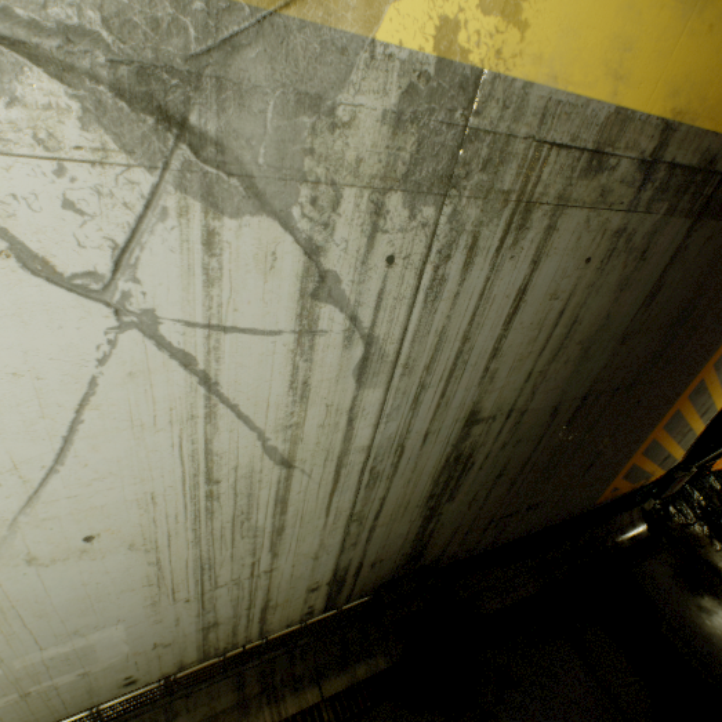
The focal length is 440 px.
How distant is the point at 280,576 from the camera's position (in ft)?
11.3

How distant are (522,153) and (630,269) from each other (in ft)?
4.68

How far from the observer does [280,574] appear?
343 cm

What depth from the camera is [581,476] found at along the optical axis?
16.3 ft

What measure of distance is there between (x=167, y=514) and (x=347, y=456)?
1036mm

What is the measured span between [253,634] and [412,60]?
425 cm

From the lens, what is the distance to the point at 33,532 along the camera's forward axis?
2177 millimetres

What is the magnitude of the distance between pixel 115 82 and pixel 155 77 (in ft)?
0.34

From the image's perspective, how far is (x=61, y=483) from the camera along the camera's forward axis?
81.2 inches

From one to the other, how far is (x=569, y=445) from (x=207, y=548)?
331 cm

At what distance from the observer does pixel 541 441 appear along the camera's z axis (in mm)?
3896

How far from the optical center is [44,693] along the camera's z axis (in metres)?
3.10

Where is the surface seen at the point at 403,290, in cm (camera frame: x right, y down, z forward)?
(22, -35, 214)

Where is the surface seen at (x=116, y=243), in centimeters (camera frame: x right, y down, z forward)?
(-81, -39, 152)

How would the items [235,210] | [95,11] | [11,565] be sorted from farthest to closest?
[11,565], [235,210], [95,11]

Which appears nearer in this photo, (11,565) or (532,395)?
(11,565)

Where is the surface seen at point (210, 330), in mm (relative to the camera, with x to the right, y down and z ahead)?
(-615, -129, 1865)

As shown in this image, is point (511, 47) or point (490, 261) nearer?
point (511, 47)

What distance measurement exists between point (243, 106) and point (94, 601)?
279 centimetres

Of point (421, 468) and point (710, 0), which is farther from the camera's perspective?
point (421, 468)

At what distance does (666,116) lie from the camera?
210 centimetres

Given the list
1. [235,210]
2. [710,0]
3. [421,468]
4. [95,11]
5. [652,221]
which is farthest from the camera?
[421,468]

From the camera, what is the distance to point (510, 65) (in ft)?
5.38
